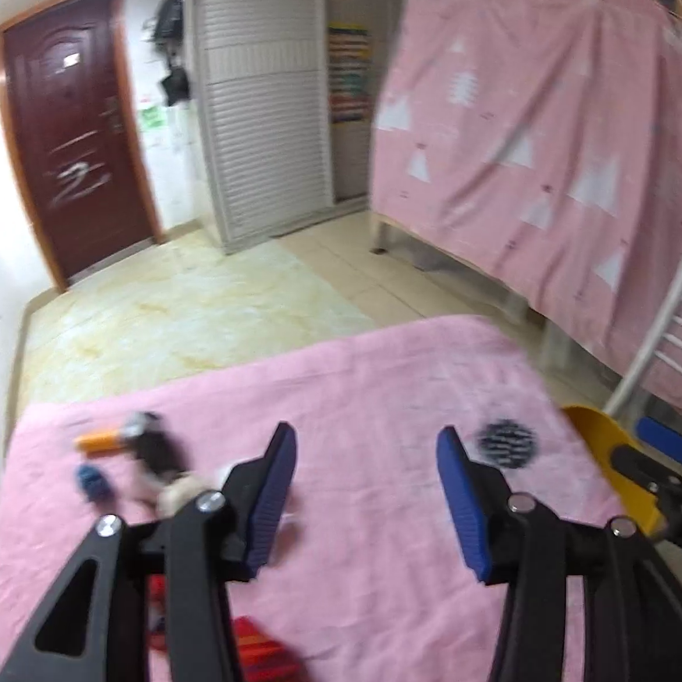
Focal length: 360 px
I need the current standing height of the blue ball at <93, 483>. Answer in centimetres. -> around 2.9 centimeters
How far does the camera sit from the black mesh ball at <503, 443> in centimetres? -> around 27.9 centimeters
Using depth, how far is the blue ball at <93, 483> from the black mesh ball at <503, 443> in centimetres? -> around 34.2 centimeters
